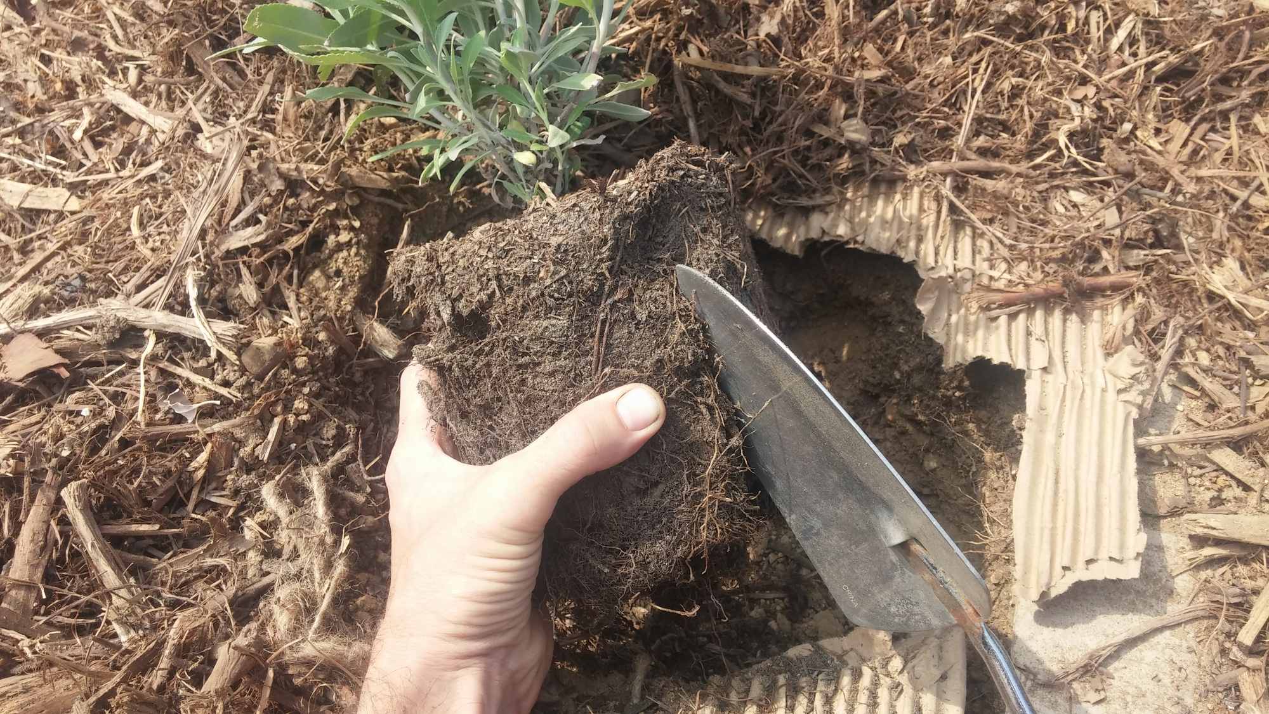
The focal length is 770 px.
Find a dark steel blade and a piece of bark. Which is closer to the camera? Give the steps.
Dark steel blade: pixel (828, 476), depth ≈ 26.1 cm
Piece of bark: pixel (1052, 290), depth ≈ 31.8 cm
Depths: 26.1 < 31.8
Closer: dark steel blade
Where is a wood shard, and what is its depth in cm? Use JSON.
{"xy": [103, 561], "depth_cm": 29.9}
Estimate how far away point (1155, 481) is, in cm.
30.6
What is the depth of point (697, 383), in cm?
26.0
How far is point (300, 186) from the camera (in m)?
0.329
